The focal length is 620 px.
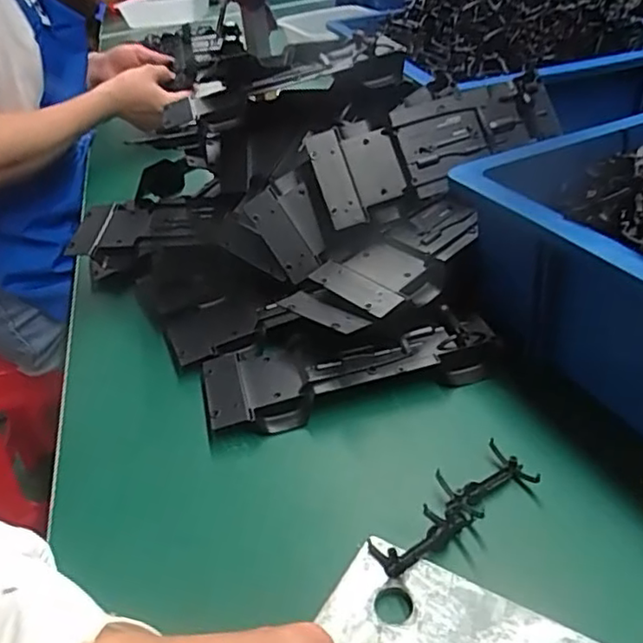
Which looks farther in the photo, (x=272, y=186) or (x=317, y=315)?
(x=272, y=186)

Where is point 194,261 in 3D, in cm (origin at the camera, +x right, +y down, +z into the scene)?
(-10.9, -5.2, 53.2)

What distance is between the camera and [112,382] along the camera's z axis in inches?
18.06

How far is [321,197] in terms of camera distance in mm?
462

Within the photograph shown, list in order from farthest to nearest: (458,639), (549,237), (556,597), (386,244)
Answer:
1. (386,244)
2. (549,237)
3. (556,597)
4. (458,639)

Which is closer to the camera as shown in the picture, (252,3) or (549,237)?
(549,237)

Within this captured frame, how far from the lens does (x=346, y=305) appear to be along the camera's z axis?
0.42 m

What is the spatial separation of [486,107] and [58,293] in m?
0.64

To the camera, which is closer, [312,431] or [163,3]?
[312,431]

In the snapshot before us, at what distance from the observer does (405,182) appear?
46.2 cm

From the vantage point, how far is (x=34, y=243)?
838mm

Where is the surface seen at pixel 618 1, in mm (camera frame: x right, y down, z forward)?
(336, -363, 700)

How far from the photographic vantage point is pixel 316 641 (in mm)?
198

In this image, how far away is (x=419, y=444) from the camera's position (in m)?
0.37

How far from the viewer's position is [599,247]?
317 mm

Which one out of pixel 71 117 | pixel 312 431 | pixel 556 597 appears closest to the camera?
pixel 556 597

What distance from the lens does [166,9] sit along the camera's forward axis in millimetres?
1940

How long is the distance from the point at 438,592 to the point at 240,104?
1.243 feet

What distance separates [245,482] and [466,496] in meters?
0.13

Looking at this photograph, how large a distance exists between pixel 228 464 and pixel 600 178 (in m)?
0.31

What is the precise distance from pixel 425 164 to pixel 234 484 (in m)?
0.27

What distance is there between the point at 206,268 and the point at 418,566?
1.028 feet

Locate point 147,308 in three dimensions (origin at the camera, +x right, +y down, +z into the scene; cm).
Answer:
(-14.5, -1.0, 51.5)
